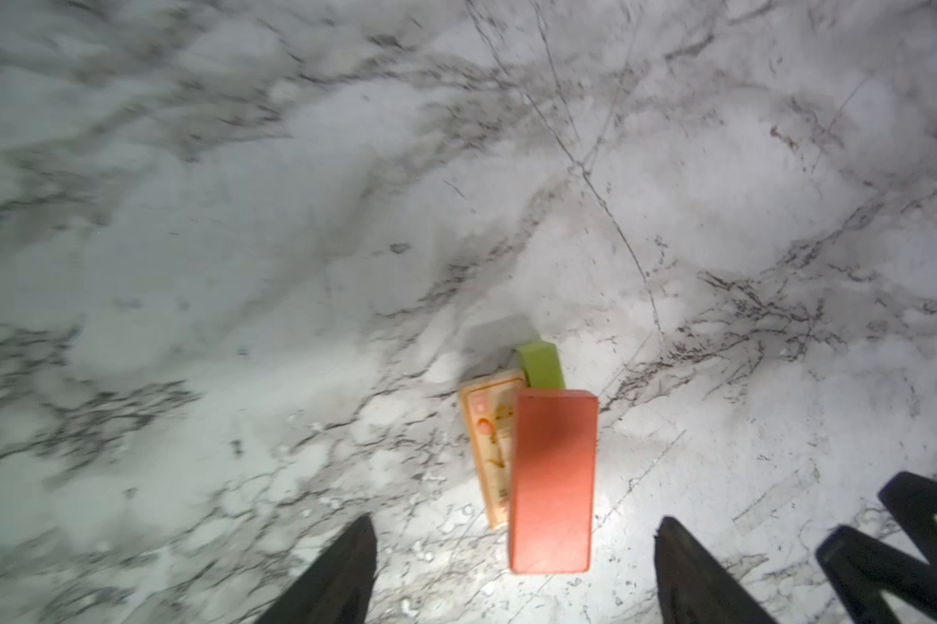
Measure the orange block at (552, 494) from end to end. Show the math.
Actual size ≈ 6.1 cm
Endpoints: (549, 573), (557, 390)
Apparent size = √((557 − 549)² + (573 − 390)²) = 183 px
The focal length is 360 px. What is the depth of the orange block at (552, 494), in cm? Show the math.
Depth = focal length × actual size ÷ apparent size = 360 × 6.1 ÷ 183 = 12.0 cm
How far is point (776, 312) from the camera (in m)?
0.202
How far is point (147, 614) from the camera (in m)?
0.167
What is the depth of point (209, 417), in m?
0.168
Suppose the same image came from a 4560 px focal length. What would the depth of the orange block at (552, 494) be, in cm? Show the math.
Depth = focal length × actual size ÷ apparent size = 4560 × 6.1 ÷ 183 = 152.0 cm
